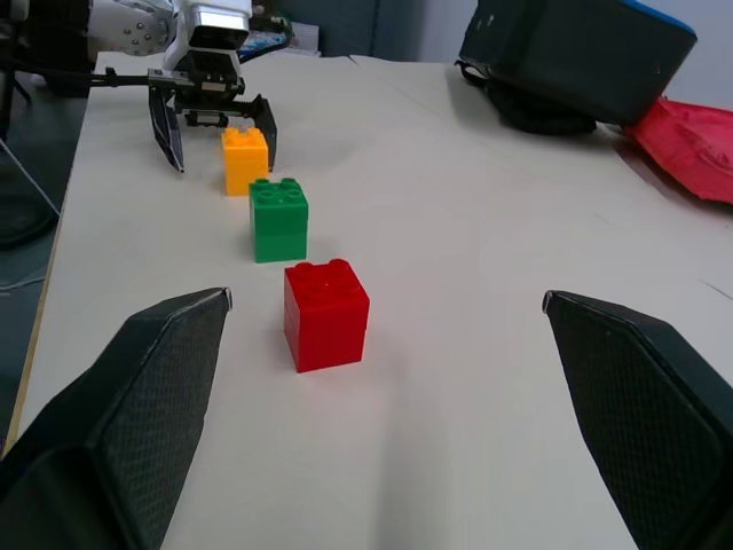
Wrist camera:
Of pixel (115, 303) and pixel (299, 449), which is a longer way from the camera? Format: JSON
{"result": "pixel (115, 303)"}
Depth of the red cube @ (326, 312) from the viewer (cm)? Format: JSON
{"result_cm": 19.4}
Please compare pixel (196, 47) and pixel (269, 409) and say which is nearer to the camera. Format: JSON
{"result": "pixel (269, 409)"}
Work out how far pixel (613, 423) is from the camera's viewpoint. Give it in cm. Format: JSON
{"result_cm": 7.5}
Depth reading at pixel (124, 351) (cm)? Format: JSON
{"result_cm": 6.6}
